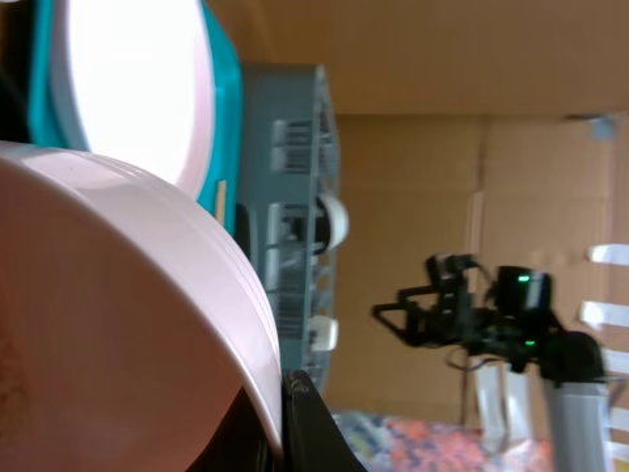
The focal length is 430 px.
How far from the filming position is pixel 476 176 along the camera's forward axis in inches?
43.49

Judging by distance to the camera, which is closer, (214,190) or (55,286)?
(55,286)

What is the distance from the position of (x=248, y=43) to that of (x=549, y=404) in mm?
608

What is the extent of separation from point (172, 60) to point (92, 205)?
0.925ft

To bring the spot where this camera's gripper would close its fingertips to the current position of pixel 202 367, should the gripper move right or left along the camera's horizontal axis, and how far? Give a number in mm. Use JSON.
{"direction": "left", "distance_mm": 20}

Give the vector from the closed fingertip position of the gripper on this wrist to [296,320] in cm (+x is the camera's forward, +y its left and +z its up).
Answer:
(39.3, 1.2, -6.3)

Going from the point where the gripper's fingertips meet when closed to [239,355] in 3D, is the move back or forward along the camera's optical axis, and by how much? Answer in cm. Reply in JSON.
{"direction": "back", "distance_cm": 2.9}

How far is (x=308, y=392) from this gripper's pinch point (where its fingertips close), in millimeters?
18

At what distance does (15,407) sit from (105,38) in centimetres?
19.6

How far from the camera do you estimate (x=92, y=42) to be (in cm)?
21.3

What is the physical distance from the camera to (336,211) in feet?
2.47

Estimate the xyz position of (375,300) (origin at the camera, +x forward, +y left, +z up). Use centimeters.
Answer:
(111.8, -15.5, -16.8)

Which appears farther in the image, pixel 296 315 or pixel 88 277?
pixel 296 315

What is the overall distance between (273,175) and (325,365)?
561 millimetres

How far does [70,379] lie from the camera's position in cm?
11.2

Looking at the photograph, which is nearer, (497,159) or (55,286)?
(55,286)

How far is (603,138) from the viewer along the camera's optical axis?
1077mm

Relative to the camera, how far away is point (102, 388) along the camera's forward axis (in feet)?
0.37

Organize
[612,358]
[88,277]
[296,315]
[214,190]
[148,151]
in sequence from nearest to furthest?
1. [88,277]
2. [148,151]
3. [214,190]
4. [296,315]
5. [612,358]

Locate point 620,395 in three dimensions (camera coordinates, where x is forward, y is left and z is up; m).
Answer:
(1.051, -0.715, -0.374)

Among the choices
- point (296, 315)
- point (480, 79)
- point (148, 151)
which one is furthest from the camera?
point (480, 79)

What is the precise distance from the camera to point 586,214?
107.4 cm

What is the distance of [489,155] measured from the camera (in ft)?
3.62

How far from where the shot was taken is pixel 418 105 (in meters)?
1.06

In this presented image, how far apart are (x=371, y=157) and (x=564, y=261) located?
530 mm

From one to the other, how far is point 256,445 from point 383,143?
1.12 meters

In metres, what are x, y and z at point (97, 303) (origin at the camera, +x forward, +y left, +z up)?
(0.106, 0.056, -0.018)
